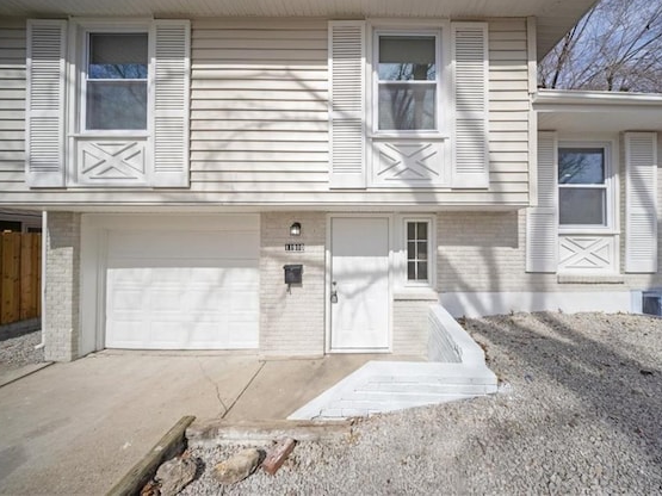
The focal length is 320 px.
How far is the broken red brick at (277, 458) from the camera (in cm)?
238.5
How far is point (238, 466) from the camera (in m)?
2.290
